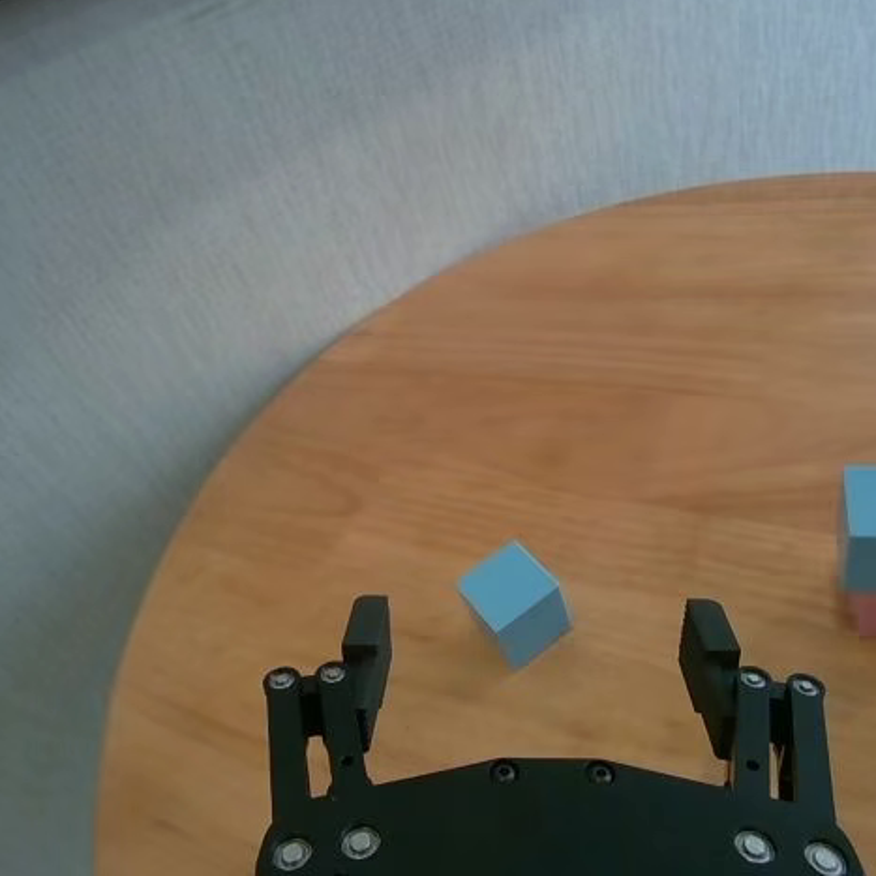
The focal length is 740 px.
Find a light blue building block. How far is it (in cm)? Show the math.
Location: (513, 595)
Opposite edges: (486, 559), (550, 645)
Apparent span = sqrt((550 - 486)^2 + (645 - 559)^2) = 107 px
Real span ≈ 4.2 cm
Depth = focal length * real span / apparent span = 740 * 4.2 / 107 = 29.0 cm
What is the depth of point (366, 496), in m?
0.383
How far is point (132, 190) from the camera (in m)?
0.394
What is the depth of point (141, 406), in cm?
44.8
